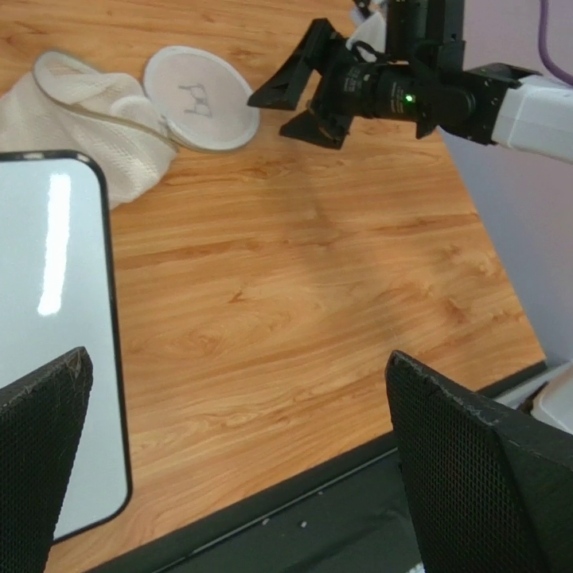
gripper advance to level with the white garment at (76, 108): 370 mm
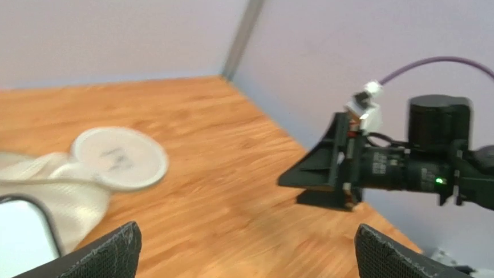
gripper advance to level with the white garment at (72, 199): 200 mm
